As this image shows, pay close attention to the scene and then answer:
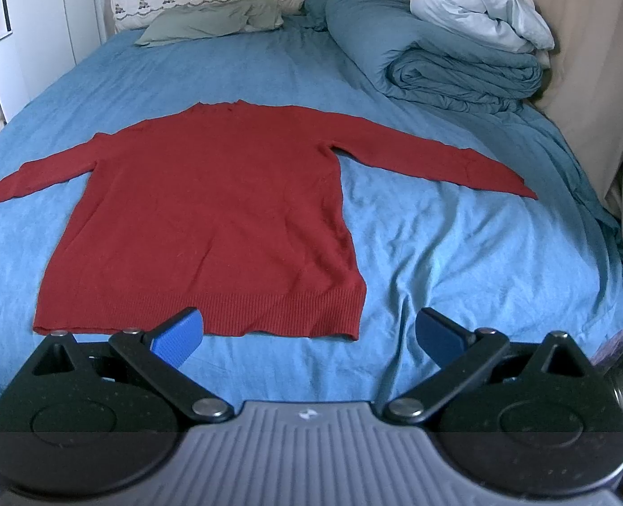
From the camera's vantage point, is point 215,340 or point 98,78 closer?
point 215,340

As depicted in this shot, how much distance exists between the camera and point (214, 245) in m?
0.471

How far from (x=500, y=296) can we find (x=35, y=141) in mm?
1155

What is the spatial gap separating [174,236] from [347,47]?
34.90 inches

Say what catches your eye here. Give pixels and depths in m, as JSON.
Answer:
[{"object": "folded duvet", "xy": [450, 59], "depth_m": 0.720}]

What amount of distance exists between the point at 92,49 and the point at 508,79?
81.74 inches

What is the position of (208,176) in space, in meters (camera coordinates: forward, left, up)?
(0.574, 0.186, 0.138)

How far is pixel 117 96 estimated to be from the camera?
0.862m

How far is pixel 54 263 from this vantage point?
0.419 metres

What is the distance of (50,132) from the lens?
2.310 feet

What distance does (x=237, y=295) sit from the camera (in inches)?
16.35

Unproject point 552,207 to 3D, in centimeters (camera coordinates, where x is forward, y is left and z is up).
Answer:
(57.4, -51.8, 9.2)

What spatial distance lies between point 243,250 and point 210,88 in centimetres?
66.2

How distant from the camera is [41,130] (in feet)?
2.325

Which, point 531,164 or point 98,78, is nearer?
point 531,164

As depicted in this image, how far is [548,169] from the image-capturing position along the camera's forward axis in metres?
0.662

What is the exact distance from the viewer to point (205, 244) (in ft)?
1.545

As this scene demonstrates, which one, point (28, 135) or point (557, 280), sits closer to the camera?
point (557, 280)
